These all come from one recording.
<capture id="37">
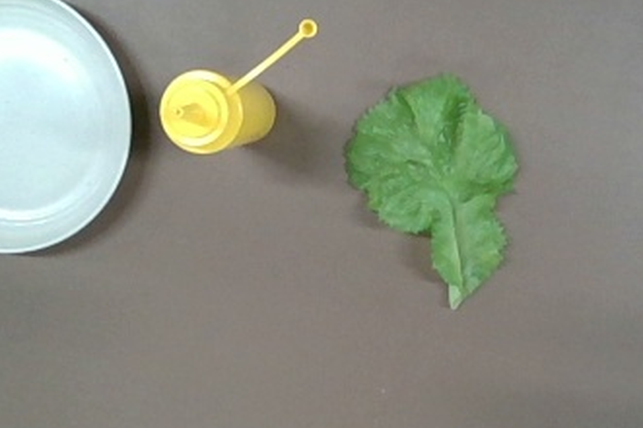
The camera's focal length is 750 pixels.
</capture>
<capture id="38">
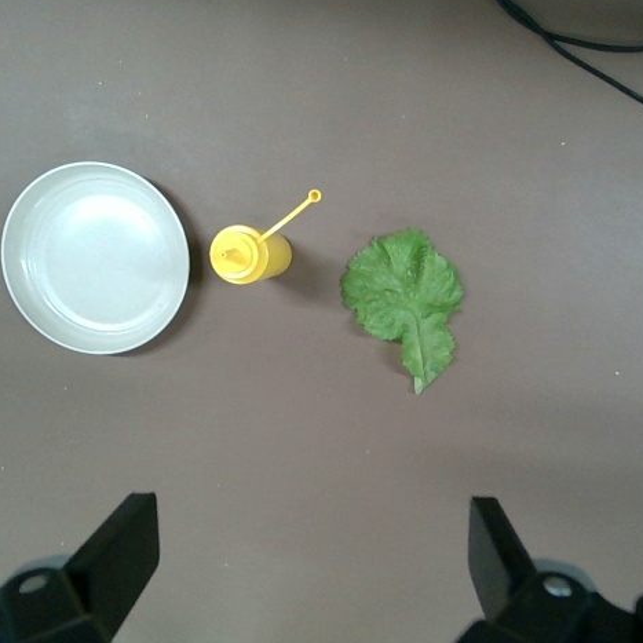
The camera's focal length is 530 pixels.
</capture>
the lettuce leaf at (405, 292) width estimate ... 14 centimeters
